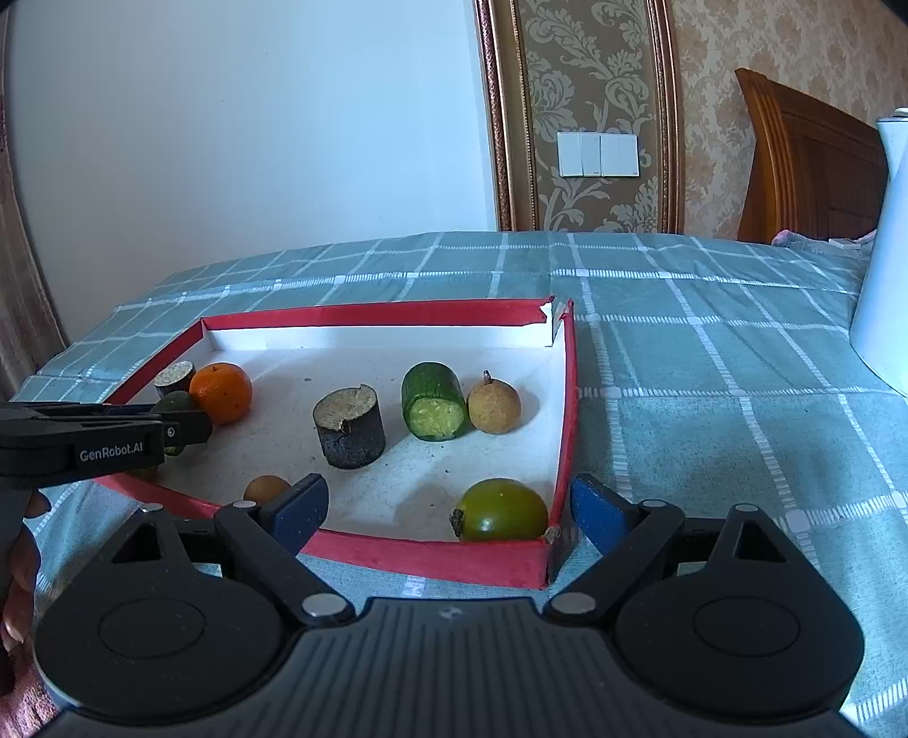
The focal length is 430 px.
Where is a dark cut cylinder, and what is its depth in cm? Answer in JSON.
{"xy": [348, 419], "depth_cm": 19.8}
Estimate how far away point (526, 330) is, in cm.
28.7
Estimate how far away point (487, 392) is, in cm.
21.5
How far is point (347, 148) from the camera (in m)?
0.74
